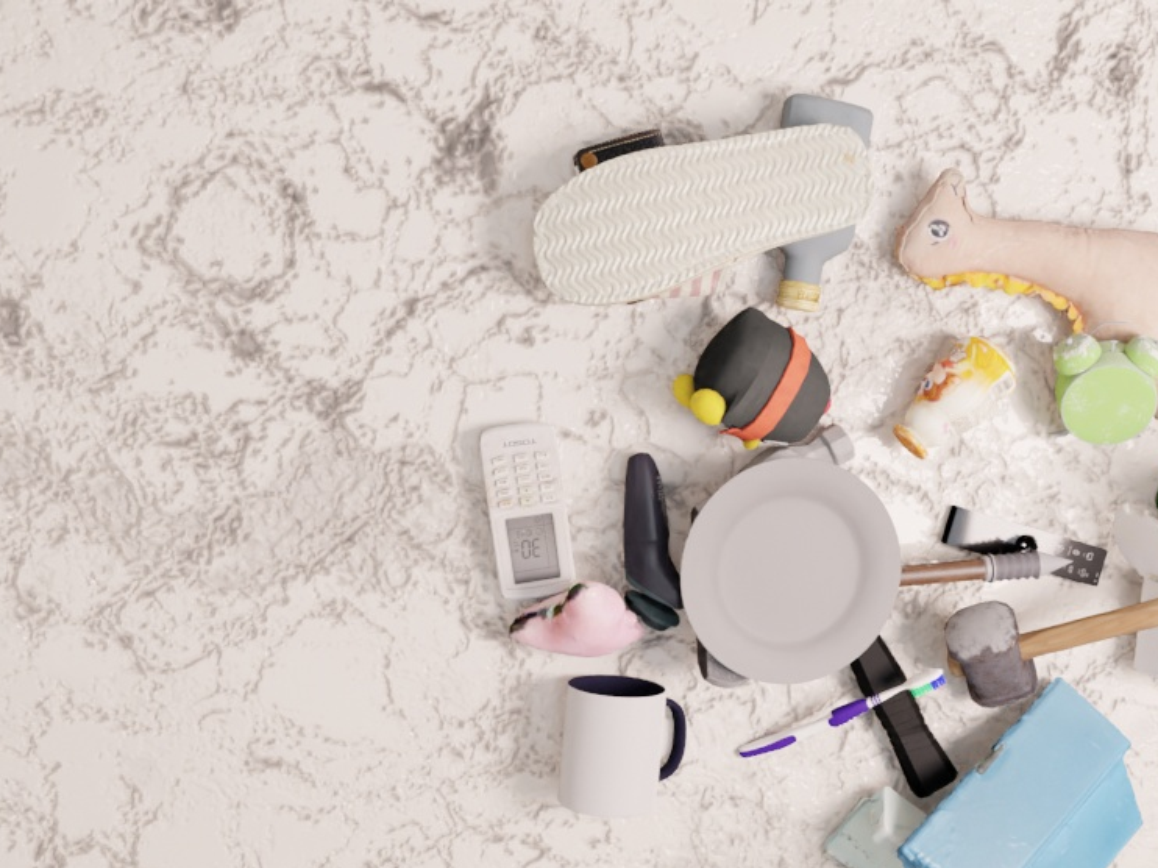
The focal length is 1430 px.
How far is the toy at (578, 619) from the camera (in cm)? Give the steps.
Edge pixels: (518, 643), (620, 592)
Real size ≈ 9.0 cm
Size in the image = sqrt((620 - 518)^2 + (643 - 592)^2) = 114 px
Depth = focal length * real size / size in the image = 1430 * 9.0 / 114 = 112.9 cm
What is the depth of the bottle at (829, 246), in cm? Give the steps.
Edge pixels: (831, 98), (795, 310)
Real size ≈ 17.0 cm
Size in the image = sqrt((831 - 795)^2 + (310 - 98)^2) = 215 px
Depth = focal length * real size / size in the image = 1430 * 17.0 / 215 = 113.1 cm
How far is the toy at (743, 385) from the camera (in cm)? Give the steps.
Edge pixels: (708, 342), (813, 433)
Real size ≈ 10.8 cm
Size in the image = sqrt((813 - 708)^2 + (433 - 342)^2) = 139 px
Depth = focal length * real size / size in the image = 1430 * 10.8 / 139 = 111.1 cm
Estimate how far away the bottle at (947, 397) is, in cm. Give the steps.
Edge pixels: (999, 348), (902, 446)
Real size ≈ 11.3 cm
Size in the image = sqrt((999 - 902)^2 + (446 - 348)^2) = 138 px
Depth = focal length * real size / size in the image = 1430 * 11.3 / 138 = 117.1 cm
